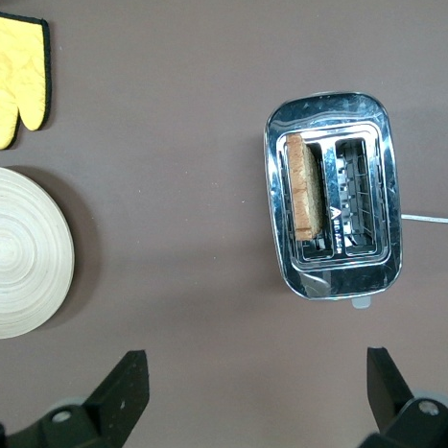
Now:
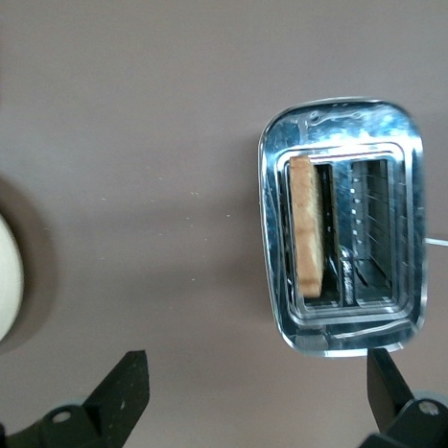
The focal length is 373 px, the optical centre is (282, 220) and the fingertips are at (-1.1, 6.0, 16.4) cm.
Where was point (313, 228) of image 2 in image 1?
[306, 189]
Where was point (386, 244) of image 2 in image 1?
[369, 208]
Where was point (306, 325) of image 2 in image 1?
[305, 272]
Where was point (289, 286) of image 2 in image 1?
[291, 241]
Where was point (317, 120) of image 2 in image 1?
[307, 109]
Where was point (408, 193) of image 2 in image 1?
[382, 163]
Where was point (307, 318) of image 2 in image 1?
[306, 267]
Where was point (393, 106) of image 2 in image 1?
[366, 97]
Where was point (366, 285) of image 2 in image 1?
[356, 245]
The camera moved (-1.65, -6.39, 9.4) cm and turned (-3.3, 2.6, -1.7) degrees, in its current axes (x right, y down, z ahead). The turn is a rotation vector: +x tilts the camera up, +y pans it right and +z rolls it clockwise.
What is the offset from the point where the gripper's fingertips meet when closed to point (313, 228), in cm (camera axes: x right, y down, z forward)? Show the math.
Same point in image 1: (306, 189)
Lens distortion: small
Corrected for the turn = (306, 189) rotated by (3.3, -2.6, 1.7) degrees = (290, 168)
Shift in y = 168 - 228 = -60 px
Pixels from centre = 168 - 220 = -52 px
Depth = (focal length * move down - pixels from centre * move ahead) / shift = (373 * (-6.39) - (-52) * 9.4) / (-60) = (-2383.47 - (-488.8)) / (-60) = -1894.67 / (-60) = 31.6 cm
Right of the camera = (x - centre x) * depth / focal length = (313 - 282) * 31.6 / 373 = 2.6 cm
Down from the camera = (y - centre y) * depth / focal length = (228 - 220) * 31.6 / 373 = 0.7 cm
From the fingertips = (right, down, depth) - fingertips = (2.6, 0.7, 31.6) - (-1.1, 6.0, 16.4) = (3.7, -5.3, 15.2) cm
Between the fingers? no
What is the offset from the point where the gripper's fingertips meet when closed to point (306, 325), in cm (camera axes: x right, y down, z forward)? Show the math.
Same point in image 1: (305, 272)
Lens distortion: small
Corrected for the turn = (305, 272) rotated by (3.3, -2.6, 1.7) degrees = (287, 251)
Shift in y = 251 - 325 = -74 px
Pixels from centre = 251 - 220 = 31 px
Depth = (focal length * move down - pixels from centre * move ahead) / shift = (373 * (-6.39) - 31 * 9.4) / (-74) = (-2383.47 - 291.4) / (-74) = -2674.87 / (-74) = 36.1 cm
Right of the camera = (x - centre x) * depth / focal length = (306 - 282) * 36.1 / 373 = 2.3 cm
Down from the camera = (y - centre y) * depth / focal length = (325 - 220) * 36.1 / 373 = 10.2 cm
From the fingertips = (right, down, depth) - fingertips = (2.3, 10.2, 36.1) - (-1.1, 6.0, 16.4) = (3.4, 4.2, 19.7) cm
Between the fingers? no
